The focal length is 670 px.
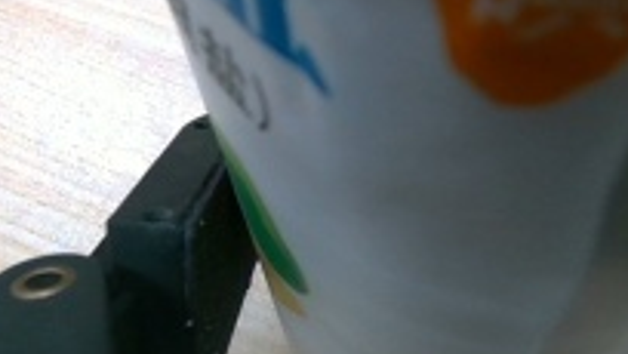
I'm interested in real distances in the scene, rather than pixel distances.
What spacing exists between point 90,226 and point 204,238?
0.07 m

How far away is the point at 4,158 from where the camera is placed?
0.15 m

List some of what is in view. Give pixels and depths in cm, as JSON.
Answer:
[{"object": "bag", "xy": [534, 78], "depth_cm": 3.4}]

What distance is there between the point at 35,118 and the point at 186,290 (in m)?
0.09

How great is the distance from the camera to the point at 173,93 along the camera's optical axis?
15.2 cm

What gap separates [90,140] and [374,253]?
0.362 ft

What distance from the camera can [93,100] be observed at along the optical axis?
0.500 ft

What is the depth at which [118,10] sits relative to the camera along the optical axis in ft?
0.54

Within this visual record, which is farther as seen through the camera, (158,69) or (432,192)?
(158,69)

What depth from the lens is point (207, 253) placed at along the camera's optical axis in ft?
0.25

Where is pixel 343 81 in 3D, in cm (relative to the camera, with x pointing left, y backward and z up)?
(-0.2, -3.9, 0.6)

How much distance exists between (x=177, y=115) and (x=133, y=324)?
8.3cm

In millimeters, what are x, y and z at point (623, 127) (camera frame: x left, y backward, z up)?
(-18, -36, 3)

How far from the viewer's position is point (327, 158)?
0.04 meters

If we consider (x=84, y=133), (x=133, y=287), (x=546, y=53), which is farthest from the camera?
(x=84, y=133)

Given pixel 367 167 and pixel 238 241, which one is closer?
pixel 367 167

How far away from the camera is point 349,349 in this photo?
0.218 feet

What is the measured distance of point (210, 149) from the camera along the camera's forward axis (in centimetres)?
8.6
